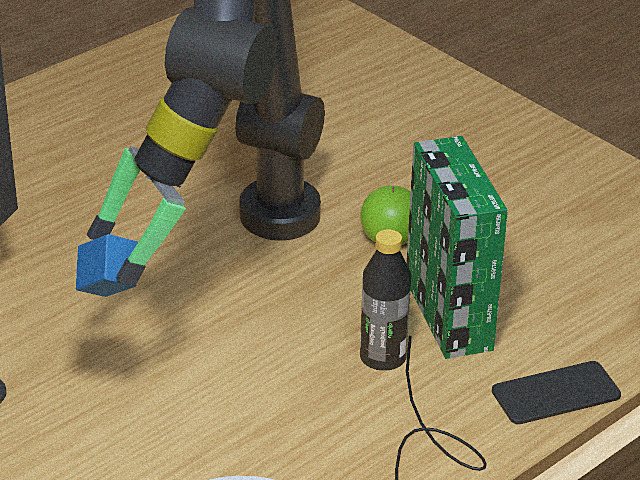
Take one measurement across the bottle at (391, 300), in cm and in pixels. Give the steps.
Actual size ~ 5.5 cm
Edge pixels: (362, 299), (409, 301)
Size in pixels = sqrt((409 - 362)**2 + (301 - 299)**2) = 47 px
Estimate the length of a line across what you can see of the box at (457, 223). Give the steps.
Actual size ~ 27.0 cm
Edge pixels: (450, 357), (462, 136)
Size in pixels = sqrt((462 - 450)**2 + (357 - 136)**2) = 221 px
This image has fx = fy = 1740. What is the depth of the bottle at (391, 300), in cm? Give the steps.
Depth = focal length * actual size / size in pixels = 1740 * 5.5 / 47 = 203.6 cm
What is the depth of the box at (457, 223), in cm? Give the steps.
Depth = focal length * actual size / size in pixels = 1740 * 27.0 / 221 = 212.6 cm
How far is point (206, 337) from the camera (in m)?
2.15
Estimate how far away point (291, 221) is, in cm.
228.8
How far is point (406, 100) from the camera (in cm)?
259.0
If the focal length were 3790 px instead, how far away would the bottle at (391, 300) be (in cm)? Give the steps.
Depth = focal length * actual size / size in pixels = 3790 * 5.5 / 47 = 443.5 cm
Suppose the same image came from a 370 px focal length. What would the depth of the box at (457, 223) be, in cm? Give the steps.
Depth = focal length * actual size / size in pixels = 370 * 27.0 / 221 = 45.2 cm
